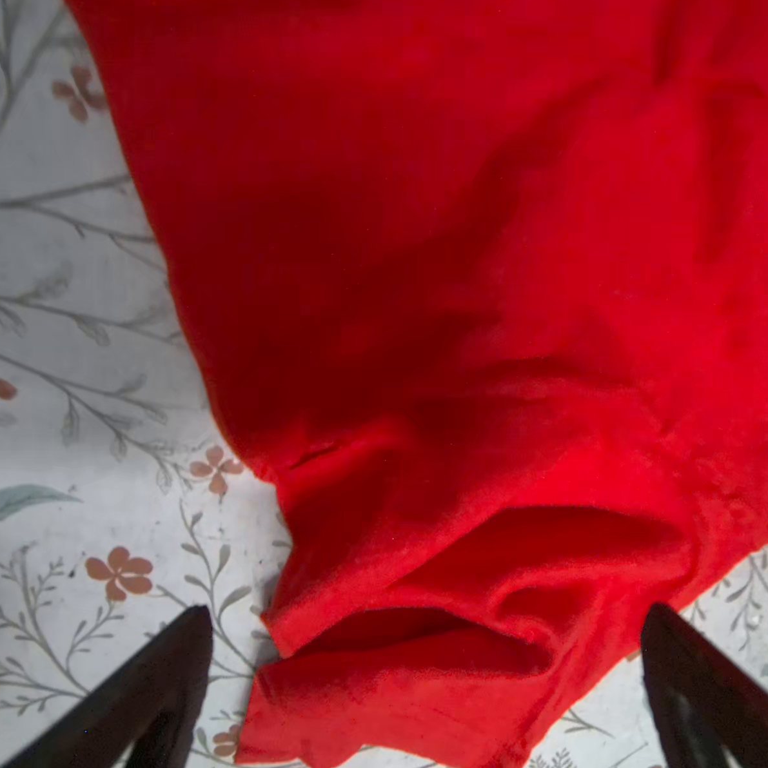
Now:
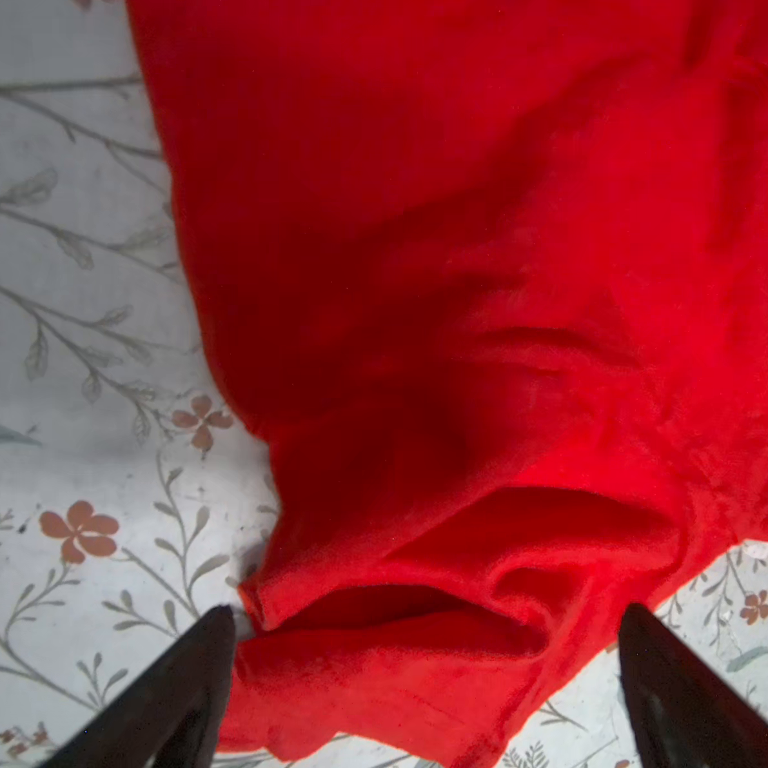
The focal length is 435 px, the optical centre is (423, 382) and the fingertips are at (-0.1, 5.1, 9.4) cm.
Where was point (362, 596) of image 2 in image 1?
[373, 619]
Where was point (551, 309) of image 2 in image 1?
[534, 339]
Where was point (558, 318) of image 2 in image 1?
[542, 348]
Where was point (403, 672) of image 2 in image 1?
[418, 689]
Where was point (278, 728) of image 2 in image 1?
[308, 741]
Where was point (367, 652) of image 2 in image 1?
[382, 673]
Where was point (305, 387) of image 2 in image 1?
[304, 433]
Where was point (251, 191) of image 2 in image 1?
[238, 262]
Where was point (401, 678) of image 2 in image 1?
[418, 694]
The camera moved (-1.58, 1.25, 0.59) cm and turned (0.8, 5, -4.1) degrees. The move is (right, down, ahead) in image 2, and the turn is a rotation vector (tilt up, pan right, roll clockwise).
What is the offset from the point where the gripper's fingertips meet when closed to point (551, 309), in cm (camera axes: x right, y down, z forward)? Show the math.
Match in image 1: (534, 339)
Lens distortion: small
Corrected for the turn = (534, 339) rotated by (-0.8, -5, 4.1) degrees = (497, 352)
Parallax in x = 497 - 551 = -54 px
Pixels from centre = 497 - 423 = 74 px
Depth = (focal length · move right - pixels from centre · move ahead) / parallax = (435 · (-1.58) - 74 · 0.59) / (-54) = (-687.3 - 43.66) / (-54) = -730.96 / (-54) = 13.5 cm
Right of the camera ≈ 4.0 cm
Down from the camera ≈ -2.1 cm
From the fingertips = (right, down, depth) - fingertips = (4.0, -2.1, 13.5) - (-0.1, 5.1, 9.4) = (4.1, -7.2, 4.1) cm
Would closing now pinch that exact spot? no
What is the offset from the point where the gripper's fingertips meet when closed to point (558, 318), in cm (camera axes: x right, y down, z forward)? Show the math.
Match in image 1: (542, 348)
Lens distortion: small
Corrected for the turn = (542, 348) rotated by (-0.8, -5, 4.1) degrees = (504, 362)
Parallax in x = 504 - 558 = -54 px
Pixels from centre = 504 - 423 = 81 px
Depth = (focal length · move right - pixels from centre · move ahead) / parallax = (435 · (-1.58) - 81 · 0.59) / (-54) = (-687.3 - 47.79) / (-54) = -735.09 / (-54) = 13.6 cm
Right of the camera = (x - centre x) · depth / focal length = (558 - 423) · 13.6 / 435 = 4.2 cm
Down from the camera = (y - centre y) · depth / focal length = (318 - 382) · 13.6 / 435 = -2.0 cm
From the fingertips = (right, down, depth) - fingertips = (4.2, -2.0, 13.6) - (-0.1, 5.1, 9.4) = (4.3, -7.1, 4.2) cm
Would closing now pinch that exact spot? no
